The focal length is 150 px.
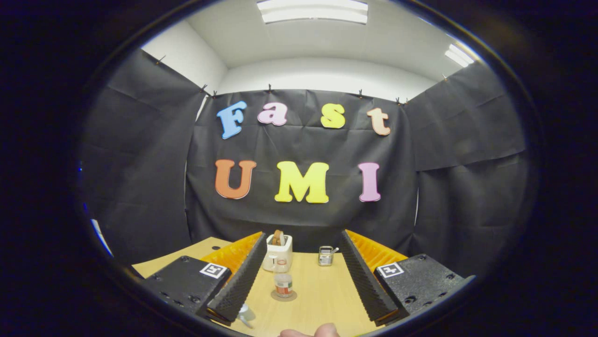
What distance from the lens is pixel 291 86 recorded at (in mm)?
1292

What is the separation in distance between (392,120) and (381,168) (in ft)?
1.657

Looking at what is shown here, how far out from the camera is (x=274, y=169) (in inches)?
39.72

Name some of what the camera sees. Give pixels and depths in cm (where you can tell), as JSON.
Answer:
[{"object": "wooden table", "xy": [322, 299]}, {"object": "small metal rack", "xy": [325, 256], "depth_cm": 64.4}, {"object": "white holder", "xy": [279, 244], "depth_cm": 64.3}, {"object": "white mug-like cup", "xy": [247, 312]}, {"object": "small clear bottle", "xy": [283, 281]}]

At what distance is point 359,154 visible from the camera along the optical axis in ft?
3.316

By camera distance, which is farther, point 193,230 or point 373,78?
point 373,78

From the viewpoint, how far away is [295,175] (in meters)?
0.992

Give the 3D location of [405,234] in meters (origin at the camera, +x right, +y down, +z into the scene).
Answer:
(0.765, 0.513, 0.873)

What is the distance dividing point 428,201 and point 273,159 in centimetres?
115.8

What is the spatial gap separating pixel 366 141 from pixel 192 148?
54.62 inches

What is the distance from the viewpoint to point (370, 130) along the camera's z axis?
3.430ft

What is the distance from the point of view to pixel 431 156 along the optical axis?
79.8cm

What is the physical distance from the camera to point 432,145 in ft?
2.562

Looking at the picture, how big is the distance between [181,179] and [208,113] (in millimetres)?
716

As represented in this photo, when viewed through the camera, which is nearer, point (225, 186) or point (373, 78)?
point (225, 186)

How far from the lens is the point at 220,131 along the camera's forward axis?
1.100m

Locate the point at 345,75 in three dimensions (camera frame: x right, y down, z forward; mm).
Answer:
(460, -1253, 1312)
